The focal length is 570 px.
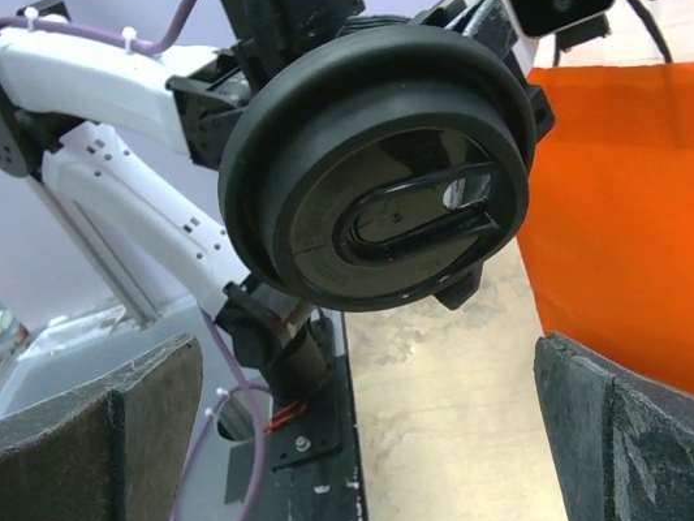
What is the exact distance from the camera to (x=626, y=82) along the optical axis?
0.291m

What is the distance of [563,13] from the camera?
0.823ft

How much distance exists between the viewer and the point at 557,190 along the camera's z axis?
0.372m

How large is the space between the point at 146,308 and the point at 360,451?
472 mm

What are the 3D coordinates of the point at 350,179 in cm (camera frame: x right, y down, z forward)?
(0.1, -1.8, 12.6)

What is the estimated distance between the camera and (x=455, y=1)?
0.237 m

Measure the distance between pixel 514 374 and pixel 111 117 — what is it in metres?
0.390

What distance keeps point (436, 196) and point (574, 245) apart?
290 millimetres

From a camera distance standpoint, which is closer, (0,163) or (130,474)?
(130,474)

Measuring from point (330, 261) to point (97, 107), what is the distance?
34.0 cm

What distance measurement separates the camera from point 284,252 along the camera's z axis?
0.441ft

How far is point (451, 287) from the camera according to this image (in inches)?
6.83

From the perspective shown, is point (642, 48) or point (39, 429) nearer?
point (39, 429)

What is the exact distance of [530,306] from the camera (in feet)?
1.853

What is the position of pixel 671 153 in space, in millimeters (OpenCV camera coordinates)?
(175, -58, 298)

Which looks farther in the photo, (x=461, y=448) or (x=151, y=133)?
(x=461, y=448)

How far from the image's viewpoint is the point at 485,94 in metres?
0.133

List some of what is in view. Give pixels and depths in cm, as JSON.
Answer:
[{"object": "black lid", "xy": [378, 179], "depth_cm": 12.9}]
